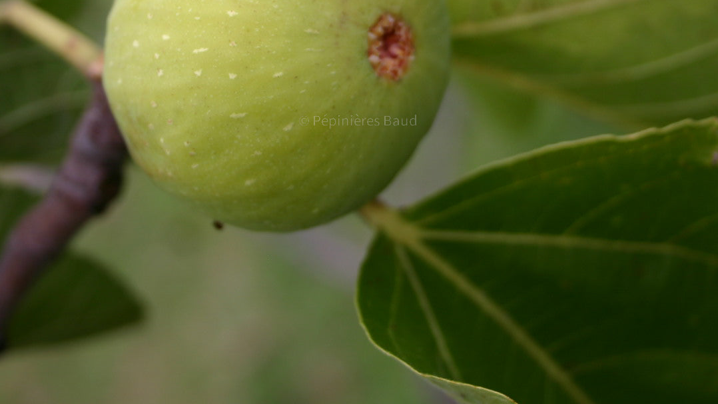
how wide would u say the fig stem at [53, 36] is
0.5 cm

Which one is more in the foreground, the fig stem at [53, 36] or the unripe fig at [280, 50]?
The unripe fig

